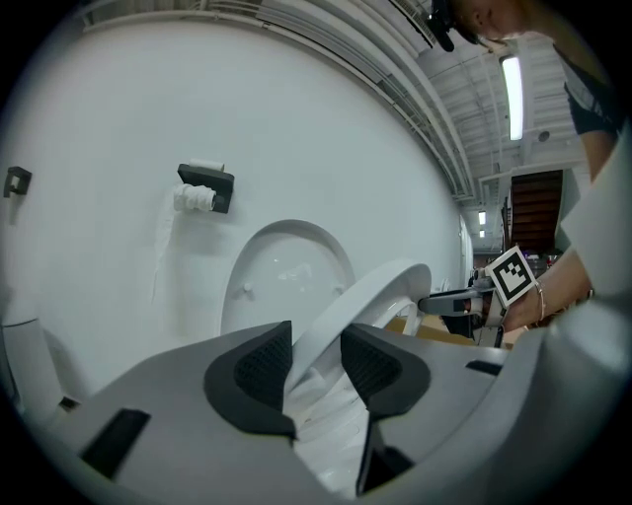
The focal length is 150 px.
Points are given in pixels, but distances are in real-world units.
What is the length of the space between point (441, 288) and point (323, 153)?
132.4cm

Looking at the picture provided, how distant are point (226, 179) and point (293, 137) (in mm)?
395

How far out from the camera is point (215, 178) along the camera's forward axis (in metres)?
0.346

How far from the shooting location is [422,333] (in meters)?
0.503

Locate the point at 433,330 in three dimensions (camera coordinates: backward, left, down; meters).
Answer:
(-0.472, -0.476, 0.321)

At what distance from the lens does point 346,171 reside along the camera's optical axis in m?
0.713

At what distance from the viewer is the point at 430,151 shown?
1576 millimetres

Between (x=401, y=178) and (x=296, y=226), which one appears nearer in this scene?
(x=296, y=226)

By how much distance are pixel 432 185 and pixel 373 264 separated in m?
1.615

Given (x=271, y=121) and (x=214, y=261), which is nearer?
(x=214, y=261)

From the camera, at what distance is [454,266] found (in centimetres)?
212.5

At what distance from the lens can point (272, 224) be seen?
308 mm

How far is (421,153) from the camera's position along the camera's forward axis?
143.7 centimetres

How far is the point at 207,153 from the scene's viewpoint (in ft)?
1.283

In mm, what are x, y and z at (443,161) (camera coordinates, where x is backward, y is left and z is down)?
(-1610, -1914, -1366)

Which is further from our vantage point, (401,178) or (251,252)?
(401,178)

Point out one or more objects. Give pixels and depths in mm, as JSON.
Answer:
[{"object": "lid", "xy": [281, 272], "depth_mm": 329}]

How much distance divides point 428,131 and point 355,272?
2083 mm
